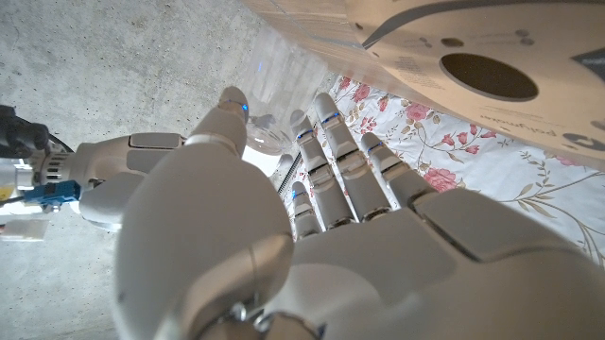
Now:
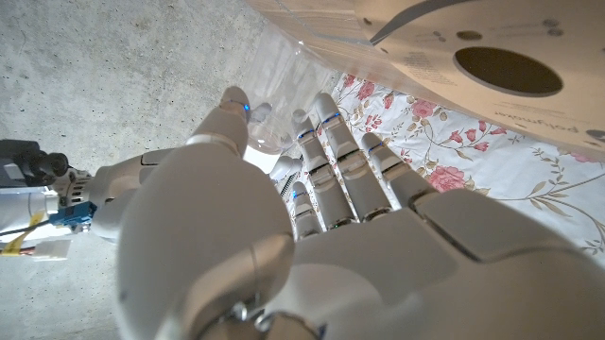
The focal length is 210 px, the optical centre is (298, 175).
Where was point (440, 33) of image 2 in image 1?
[427, 39]
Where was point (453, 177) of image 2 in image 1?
[445, 179]
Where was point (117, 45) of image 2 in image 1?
[113, 43]
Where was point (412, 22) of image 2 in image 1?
[400, 28]
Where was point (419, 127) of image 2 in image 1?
[412, 129]
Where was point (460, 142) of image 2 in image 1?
[452, 145]
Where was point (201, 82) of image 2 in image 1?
[198, 82]
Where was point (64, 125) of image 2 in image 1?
[57, 122]
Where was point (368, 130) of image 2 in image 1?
[363, 132]
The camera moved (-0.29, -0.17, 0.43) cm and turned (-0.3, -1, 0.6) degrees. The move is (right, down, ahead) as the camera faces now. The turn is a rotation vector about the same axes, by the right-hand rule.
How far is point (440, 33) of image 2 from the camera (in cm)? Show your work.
Match in image 1: (427, 39)
Lens distortion: small, but non-square pixels can throw off triangulation
Depth by eye ≈ 12.1 cm
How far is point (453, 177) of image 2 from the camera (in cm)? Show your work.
Match in image 1: (445, 179)
Lens distortion: small
With the camera's turn undone = (445, 179) rotated by (0.3, 1, -0.6) degrees = (451, 176)
Shift in x = 451 - 453 = -2 px, too small to triangulate
Depth by eye ≈ 47.7 cm
